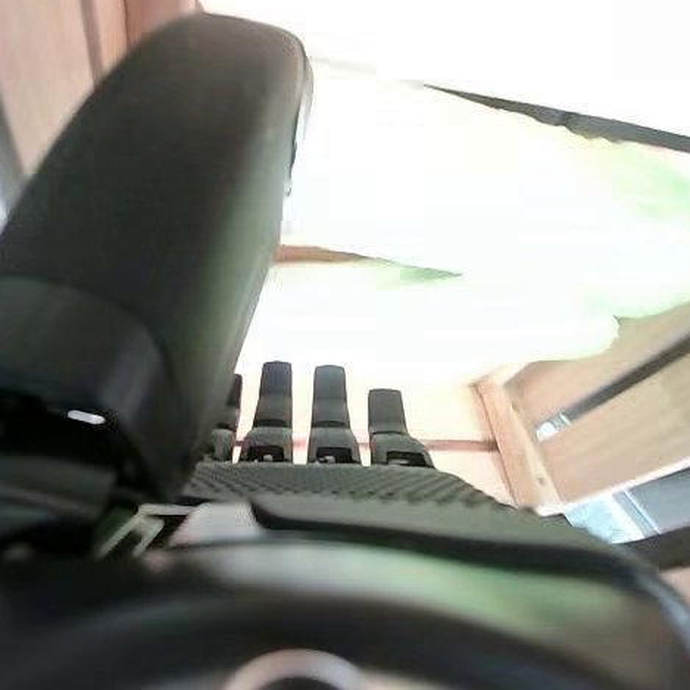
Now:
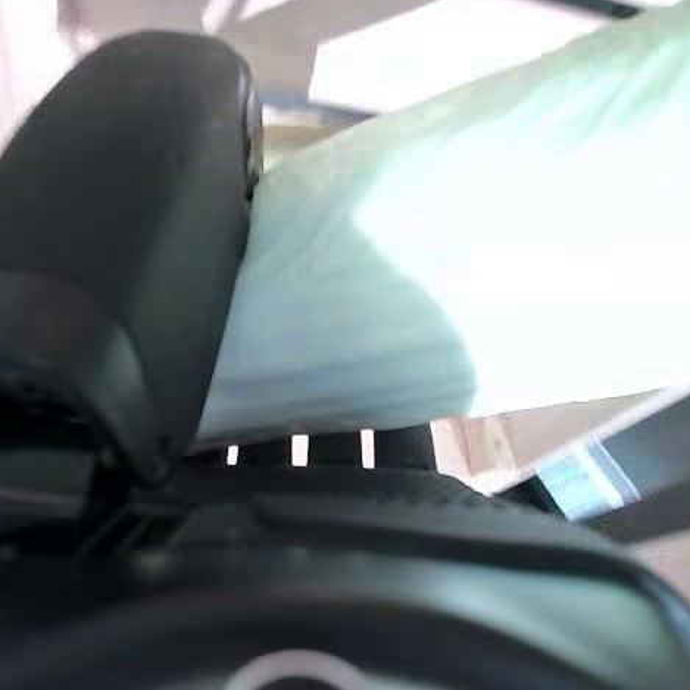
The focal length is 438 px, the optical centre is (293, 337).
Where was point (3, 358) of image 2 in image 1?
on the gripper
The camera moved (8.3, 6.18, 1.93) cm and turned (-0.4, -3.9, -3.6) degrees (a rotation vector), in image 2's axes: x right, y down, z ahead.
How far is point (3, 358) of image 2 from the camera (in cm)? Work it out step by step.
In image 1: it moves with the camera, so can't triangulate
Depth by eye ~ 4.9 cm
